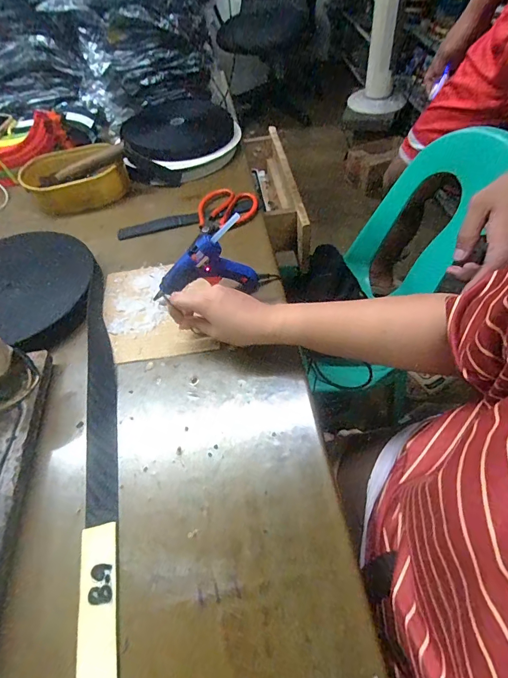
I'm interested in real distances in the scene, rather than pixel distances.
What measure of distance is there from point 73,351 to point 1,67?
0.659 metres

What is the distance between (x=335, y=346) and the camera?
0.419 meters

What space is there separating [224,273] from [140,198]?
0.970 ft

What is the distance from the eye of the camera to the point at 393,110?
1.844m

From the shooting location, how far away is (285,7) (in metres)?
2.041

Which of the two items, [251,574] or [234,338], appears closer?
[251,574]

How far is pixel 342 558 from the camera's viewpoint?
329 mm

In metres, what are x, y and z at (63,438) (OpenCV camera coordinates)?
(-0.210, 0.109, 0.408)

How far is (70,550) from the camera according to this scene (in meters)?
0.342

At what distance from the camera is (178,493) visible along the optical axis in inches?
14.48

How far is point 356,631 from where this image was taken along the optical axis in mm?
298

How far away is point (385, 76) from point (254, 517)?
1.996 metres

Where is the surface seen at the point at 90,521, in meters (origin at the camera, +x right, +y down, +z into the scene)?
(-0.160, 0.179, 0.362)

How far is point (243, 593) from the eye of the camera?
317mm

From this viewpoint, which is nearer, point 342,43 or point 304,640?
point 304,640

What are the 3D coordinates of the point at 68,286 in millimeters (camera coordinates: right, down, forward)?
(-257, -73, 513)

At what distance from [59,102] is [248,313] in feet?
2.389

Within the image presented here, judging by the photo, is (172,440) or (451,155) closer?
(172,440)

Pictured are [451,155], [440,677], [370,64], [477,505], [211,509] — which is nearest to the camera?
[477,505]

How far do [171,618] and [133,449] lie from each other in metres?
0.158

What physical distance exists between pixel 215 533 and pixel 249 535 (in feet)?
0.104

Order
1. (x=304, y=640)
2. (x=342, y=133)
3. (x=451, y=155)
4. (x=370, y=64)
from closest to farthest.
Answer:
(x=304, y=640) → (x=451, y=155) → (x=370, y=64) → (x=342, y=133)

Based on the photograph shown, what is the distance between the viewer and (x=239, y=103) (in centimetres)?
228.9
